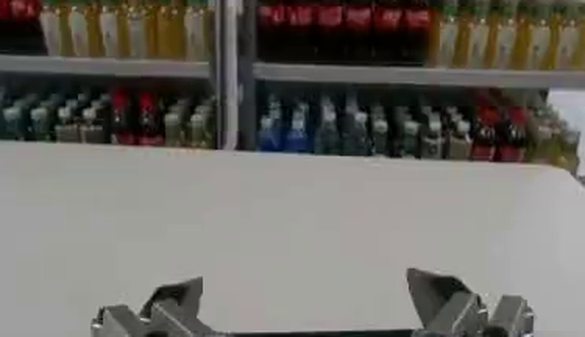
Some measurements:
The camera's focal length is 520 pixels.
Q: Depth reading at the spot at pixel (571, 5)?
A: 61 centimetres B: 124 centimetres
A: B
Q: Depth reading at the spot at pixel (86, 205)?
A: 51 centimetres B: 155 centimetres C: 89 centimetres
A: A
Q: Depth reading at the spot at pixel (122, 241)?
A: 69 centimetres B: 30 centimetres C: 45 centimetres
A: C
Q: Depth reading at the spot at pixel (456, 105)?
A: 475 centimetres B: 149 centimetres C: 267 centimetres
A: B
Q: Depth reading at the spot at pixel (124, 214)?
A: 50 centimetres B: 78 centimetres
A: A
